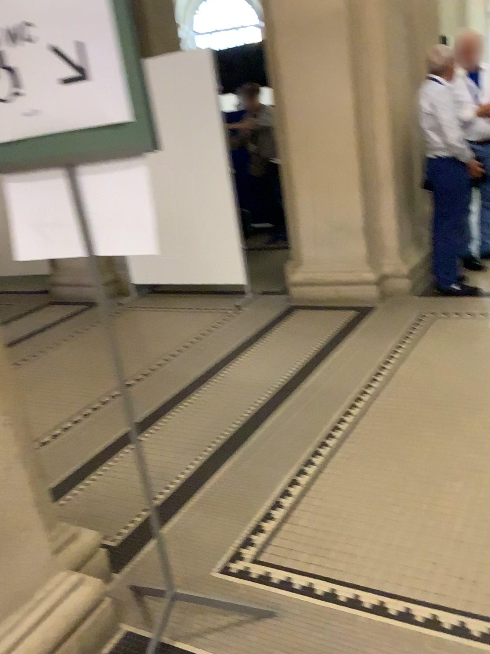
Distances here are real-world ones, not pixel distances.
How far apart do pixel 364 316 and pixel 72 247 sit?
313 centimetres

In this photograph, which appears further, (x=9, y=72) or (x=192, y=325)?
(x=192, y=325)

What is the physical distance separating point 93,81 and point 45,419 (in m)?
2.54

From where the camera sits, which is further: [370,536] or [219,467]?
[219,467]

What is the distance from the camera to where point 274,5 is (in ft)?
14.4

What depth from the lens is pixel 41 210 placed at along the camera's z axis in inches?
63.2

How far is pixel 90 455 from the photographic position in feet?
10.3

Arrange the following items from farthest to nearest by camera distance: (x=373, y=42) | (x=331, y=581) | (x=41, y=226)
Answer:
(x=373, y=42) > (x=331, y=581) > (x=41, y=226)

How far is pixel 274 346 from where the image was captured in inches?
165

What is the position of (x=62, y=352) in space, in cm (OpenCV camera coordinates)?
(-132, 19, 465)

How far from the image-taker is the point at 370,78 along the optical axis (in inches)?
175

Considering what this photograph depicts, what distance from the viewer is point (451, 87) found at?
426cm

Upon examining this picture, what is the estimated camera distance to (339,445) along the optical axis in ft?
9.40

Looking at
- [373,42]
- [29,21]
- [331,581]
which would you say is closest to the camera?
[29,21]

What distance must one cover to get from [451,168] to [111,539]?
3292mm

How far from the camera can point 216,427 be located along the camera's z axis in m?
3.21

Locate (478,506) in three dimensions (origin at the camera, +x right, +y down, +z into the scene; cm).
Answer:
(85, 65, 232)

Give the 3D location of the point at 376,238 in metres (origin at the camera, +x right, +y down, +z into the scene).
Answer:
(0.97, -0.66, 4.76)

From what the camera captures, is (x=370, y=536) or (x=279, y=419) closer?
(x=370, y=536)

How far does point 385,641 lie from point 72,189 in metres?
1.50

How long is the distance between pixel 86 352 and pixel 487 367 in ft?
8.97

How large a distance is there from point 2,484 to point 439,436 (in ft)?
6.11

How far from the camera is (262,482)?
2.69 m
